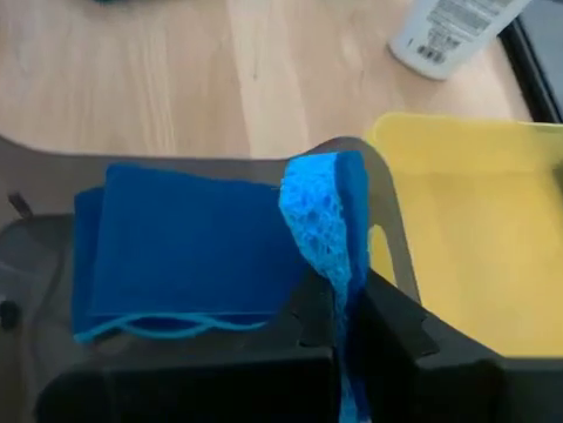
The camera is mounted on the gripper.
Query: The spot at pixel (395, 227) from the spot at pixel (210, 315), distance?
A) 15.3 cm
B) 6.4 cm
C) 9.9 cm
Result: C) 9.9 cm
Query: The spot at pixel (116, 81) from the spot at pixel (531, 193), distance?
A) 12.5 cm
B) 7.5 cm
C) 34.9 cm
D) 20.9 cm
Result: C) 34.9 cm
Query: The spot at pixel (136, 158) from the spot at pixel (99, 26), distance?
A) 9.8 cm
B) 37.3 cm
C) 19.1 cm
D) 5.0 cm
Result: A) 9.8 cm
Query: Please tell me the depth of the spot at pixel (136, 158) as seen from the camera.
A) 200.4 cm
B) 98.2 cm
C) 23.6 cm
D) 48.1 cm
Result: C) 23.6 cm
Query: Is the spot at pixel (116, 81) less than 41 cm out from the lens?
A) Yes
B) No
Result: A) Yes
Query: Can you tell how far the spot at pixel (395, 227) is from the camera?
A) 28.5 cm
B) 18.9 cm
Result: B) 18.9 cm
